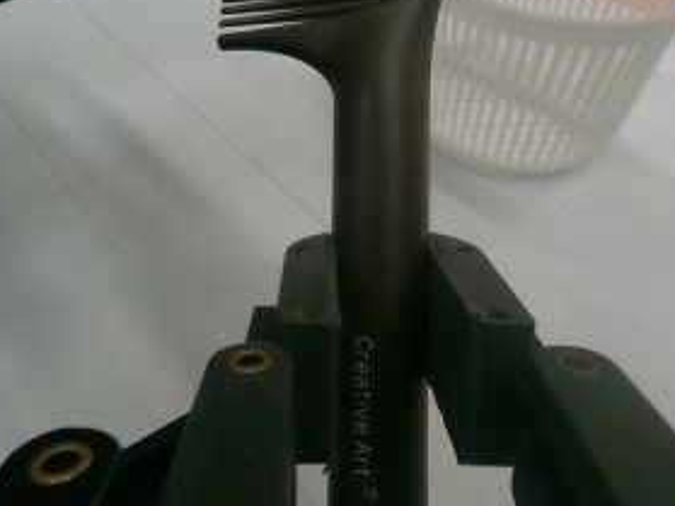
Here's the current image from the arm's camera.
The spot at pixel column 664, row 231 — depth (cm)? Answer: Looks like 27 cm.
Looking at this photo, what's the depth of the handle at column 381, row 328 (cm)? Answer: Depth: 9 cm.
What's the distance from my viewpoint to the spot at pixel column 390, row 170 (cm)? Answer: Maybe 8 cm.
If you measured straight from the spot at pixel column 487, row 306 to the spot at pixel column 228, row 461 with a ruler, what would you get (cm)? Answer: It's about 4 cm.
